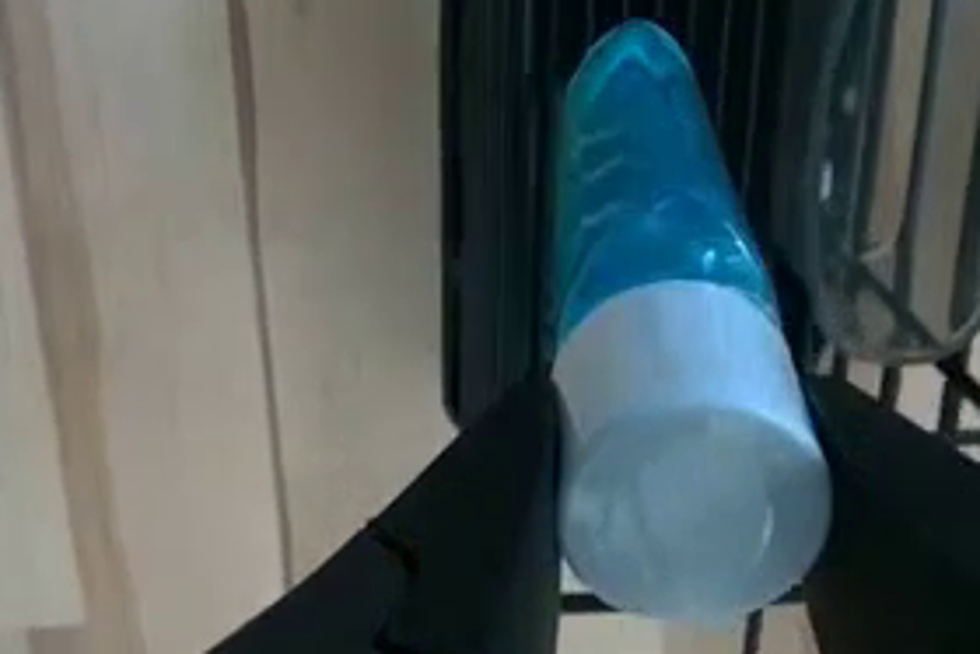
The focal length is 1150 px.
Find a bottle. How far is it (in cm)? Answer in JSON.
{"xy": [691, 449], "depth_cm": 8.9}
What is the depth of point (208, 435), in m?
0.244
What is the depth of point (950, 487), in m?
0.082
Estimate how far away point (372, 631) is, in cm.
6.2
